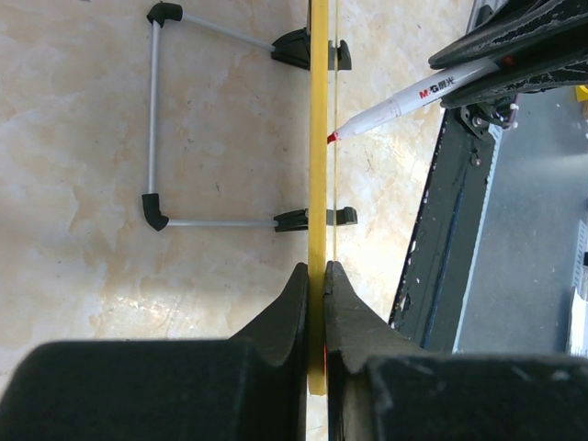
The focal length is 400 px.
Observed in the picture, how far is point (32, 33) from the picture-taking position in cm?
24.1

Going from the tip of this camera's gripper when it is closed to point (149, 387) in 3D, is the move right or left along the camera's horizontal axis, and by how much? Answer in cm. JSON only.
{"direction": "left", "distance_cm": 2.1}

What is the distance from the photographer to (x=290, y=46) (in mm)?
342

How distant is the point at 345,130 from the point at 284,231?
17.6cm

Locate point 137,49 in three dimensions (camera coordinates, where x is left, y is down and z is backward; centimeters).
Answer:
(10.6, -11.6, -27.5)

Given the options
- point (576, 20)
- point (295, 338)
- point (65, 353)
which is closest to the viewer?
point (65, 353)

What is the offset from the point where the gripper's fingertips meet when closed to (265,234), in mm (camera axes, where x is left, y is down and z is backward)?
(32, -8, -182)

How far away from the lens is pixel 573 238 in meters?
0.735

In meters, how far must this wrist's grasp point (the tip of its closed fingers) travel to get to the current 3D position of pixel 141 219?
0.168

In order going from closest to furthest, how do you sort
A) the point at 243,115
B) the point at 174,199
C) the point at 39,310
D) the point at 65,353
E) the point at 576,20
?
the point at 65,353, the point at 576,20, the point at 39,310, the point at 174,199, the point at 243,115

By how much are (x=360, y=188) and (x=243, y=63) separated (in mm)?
162

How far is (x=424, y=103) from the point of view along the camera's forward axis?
16.4cm

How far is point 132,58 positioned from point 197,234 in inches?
5.03

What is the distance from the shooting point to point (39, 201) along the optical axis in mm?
240

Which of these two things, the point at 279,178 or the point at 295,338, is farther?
the point at 279,178

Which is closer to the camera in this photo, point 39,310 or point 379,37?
point 39,310

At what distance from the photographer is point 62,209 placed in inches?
9.70

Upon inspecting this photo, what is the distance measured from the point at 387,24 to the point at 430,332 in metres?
0.351

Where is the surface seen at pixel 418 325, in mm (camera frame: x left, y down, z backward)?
(-142, 119, -442)

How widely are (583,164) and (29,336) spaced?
0.950 metres

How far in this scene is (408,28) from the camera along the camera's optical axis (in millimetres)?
456

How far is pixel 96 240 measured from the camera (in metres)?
0.256

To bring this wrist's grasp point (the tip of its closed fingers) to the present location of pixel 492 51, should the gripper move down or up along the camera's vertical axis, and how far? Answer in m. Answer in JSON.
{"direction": "up", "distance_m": 0.083}

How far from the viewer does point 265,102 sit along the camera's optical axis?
0.334 m

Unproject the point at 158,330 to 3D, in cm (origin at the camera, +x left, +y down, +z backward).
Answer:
(9.2, 7.5, -27.7)

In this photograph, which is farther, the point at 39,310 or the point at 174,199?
the point at 174,199

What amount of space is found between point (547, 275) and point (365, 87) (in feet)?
1.616
